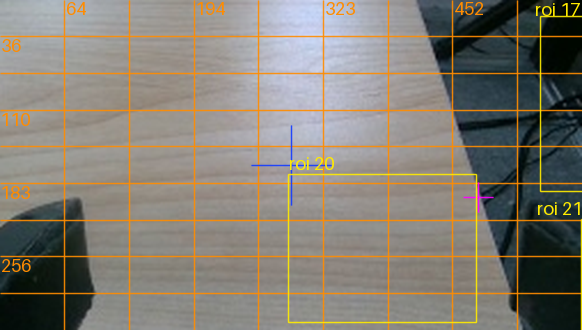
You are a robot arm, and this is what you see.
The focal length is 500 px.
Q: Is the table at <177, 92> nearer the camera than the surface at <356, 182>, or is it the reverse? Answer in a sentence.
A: Depth-wise, of the table at <177, 92> and the surface at <356, 182>, the nearer is the surface at <356, 182>.
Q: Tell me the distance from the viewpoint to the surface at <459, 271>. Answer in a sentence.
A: From the lens, the surface at <459, 271> is about 14.0 cm away.
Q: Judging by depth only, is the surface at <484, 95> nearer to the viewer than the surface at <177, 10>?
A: No.
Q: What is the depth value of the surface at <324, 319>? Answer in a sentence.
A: Along the camera's viewing axis, the surface at <324, 319> is 12.7 cm out.
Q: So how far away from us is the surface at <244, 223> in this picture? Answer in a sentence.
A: From the look of it, the surface at <244, 223> is 14.7 cm from the camera.
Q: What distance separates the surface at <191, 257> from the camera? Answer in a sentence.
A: The surface at <191, 257> sits 13.7 cm from the camera.
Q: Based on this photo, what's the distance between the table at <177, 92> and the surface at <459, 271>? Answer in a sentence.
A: The Euclidean distance from the table at <177, 92> to the surface at <459, 271> measures 11.8 cm.
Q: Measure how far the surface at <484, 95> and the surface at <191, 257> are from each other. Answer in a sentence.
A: The actual distance between the surface at <484, 95> and the surface at <191, 257> is close to 144.7 cm.
